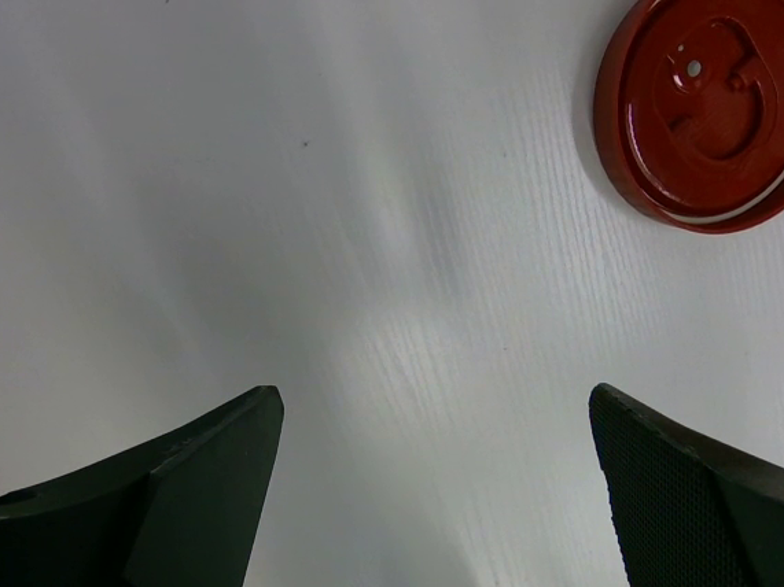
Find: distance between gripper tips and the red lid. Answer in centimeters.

approx. 20.8 cm

